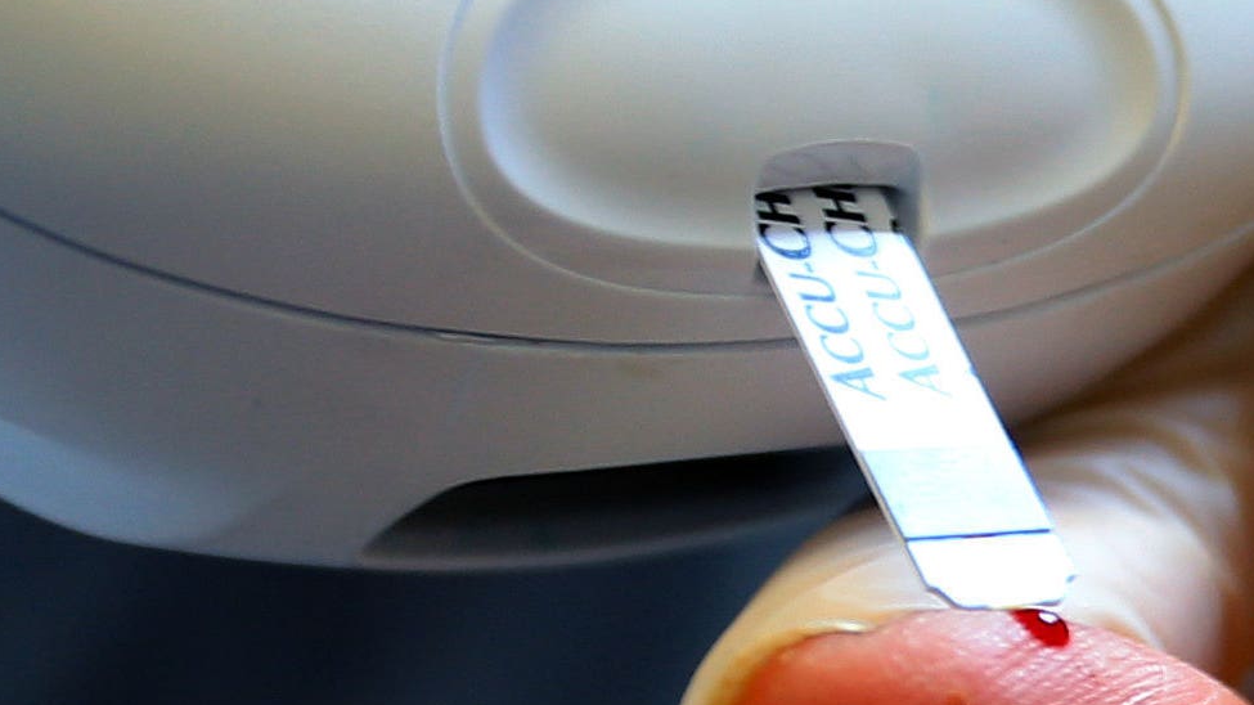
Question: gripper aperture needed for the test strip (cm)? Tell me briefly.
Answer: Roughly 0.6 cm.

Question: Could you estimate how far the test strip is from the camera (cm)? Tell me briefly.
Answer: Close to 17.9 cm.

